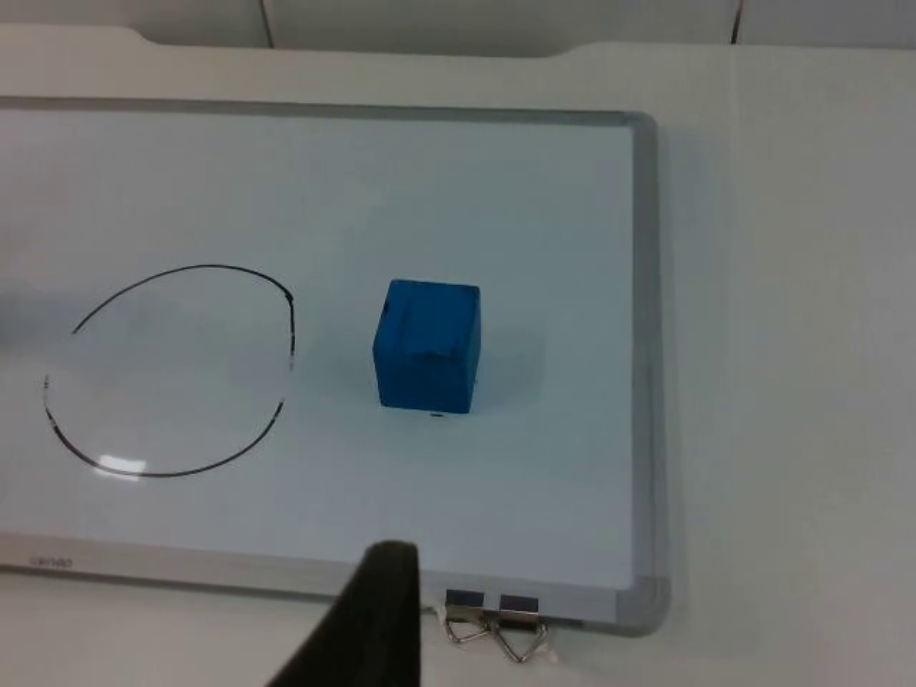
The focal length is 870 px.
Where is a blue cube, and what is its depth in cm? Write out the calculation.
Location: (427, 345)
Edge pixels: (421, 410), (431, 282)
Size in pixels = sqrt((431 - 421)^2 + (410 - 282)^2) = 128 px
Real size ≈ 6.8 cm
Distance from the camera = focal length * real size / size in pixels = 870 * 6.8 / 128 = 46.2 cm
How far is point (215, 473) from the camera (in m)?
0.450
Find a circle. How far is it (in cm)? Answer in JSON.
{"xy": [165, 369], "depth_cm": 49.7}
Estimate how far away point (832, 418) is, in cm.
45.5
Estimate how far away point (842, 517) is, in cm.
41.8
